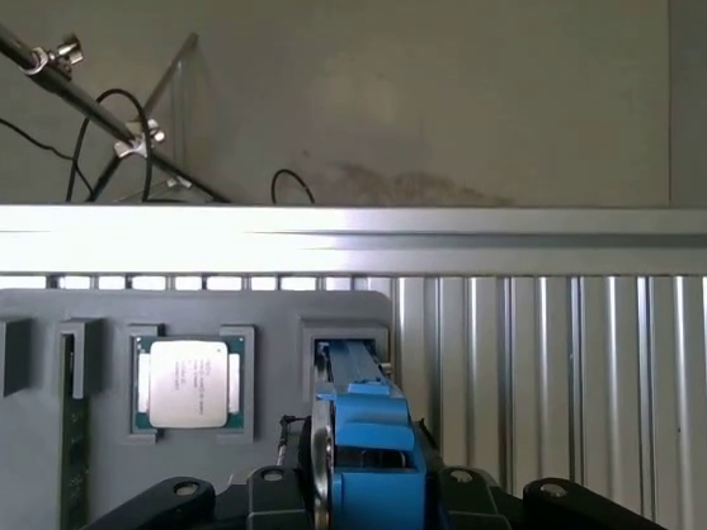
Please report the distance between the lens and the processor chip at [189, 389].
I'd say 24.2 cm.
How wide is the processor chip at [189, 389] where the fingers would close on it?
3.8 cm, roughly.
